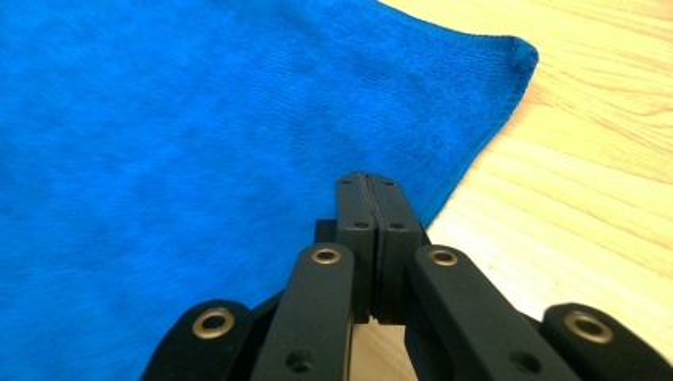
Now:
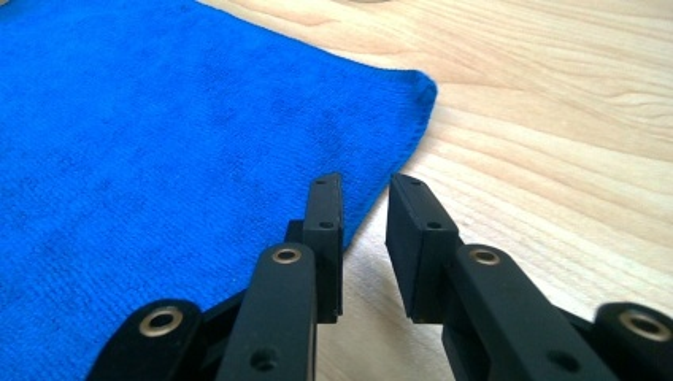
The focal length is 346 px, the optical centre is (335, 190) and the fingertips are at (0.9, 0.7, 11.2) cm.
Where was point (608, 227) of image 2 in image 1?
[649, 272]
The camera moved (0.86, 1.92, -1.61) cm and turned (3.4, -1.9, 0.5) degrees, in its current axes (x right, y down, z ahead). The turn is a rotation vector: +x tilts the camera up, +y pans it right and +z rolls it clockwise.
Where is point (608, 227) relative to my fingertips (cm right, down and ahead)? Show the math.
In image 1: (649, 272)
Lens distortion: small
With the camera's turn undone = (649, 272) rotated by (-3.4, 1.9, -0.5) degrees = (677, 294)
Parallax in x = 677 - 608 = 69 px
Pixels from centre = 677 - 335 = 342 px
Depth = (focal length * move right - pixels from centre * move ahead) / parallax = (346 * 0.86 - 342 * (-1.61)) / 69 = (297.56 - (-550.62)) / 69 = 848.18 / 69 = 12.3 cm
Right of the camera = (x - centre x) * depth / focal length = (608 - 335) * 12.3 / 346 = 9.7 cm
Down from the camera = (y - centre y) * depth / focal length = (227 - 190) * 12.3 / 346 = 1.3 cm
Offset = (right, down, depth) - fingertips = (9.7, 1.3, 12.3) - (0.9, 0.7, 11.2) = (8.8, 0.6, 1.1) cm
Would closing now pinch that exact spot? no
